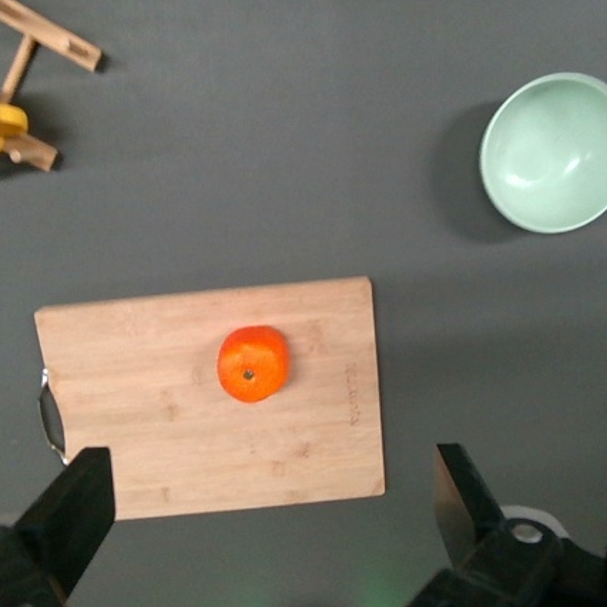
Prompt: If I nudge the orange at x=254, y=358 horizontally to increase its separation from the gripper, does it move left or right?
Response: Left

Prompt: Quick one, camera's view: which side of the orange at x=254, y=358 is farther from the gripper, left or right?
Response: Left

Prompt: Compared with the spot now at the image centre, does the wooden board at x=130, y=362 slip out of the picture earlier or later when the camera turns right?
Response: Earlier

